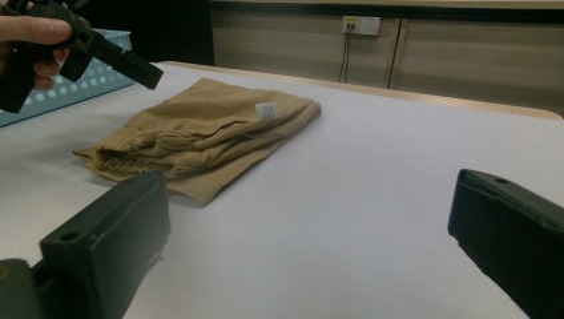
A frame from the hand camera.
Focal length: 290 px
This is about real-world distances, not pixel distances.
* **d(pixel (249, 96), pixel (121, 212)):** 30.9 cm
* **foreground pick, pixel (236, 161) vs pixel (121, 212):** Pixel (121, 212)
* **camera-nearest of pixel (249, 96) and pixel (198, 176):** Pixel (198, 176)
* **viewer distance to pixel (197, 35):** 136.8 cm
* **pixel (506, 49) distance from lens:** 119.6 cm
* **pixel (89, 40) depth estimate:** 26.4 cm
